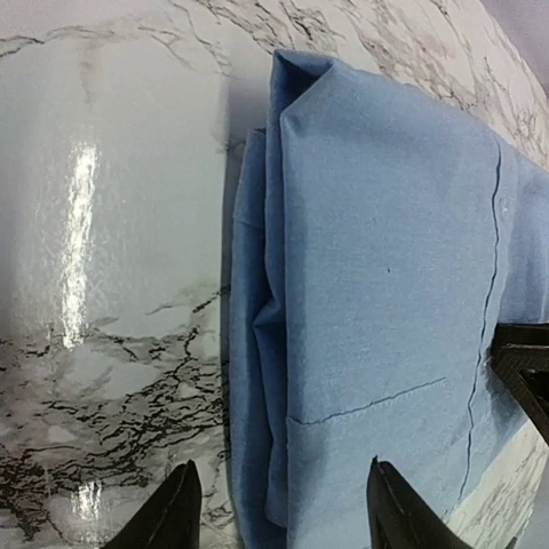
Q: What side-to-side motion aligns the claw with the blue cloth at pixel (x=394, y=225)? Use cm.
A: 3.7 cm to the right
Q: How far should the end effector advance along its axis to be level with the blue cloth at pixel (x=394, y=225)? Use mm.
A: 59 mm
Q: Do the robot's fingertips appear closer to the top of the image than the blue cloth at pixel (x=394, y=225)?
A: no
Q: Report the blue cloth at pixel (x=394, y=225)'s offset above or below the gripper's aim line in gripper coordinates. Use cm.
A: 5.2 cm up
